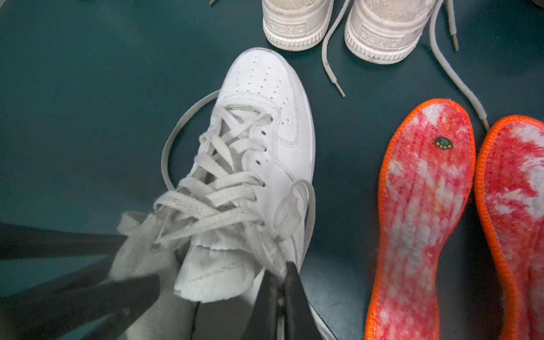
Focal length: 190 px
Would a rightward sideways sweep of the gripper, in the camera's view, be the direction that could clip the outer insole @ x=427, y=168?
yes
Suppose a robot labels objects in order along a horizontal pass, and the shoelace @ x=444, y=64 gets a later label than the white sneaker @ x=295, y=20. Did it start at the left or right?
left
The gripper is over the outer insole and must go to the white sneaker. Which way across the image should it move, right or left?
left
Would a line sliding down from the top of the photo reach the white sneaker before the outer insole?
yes
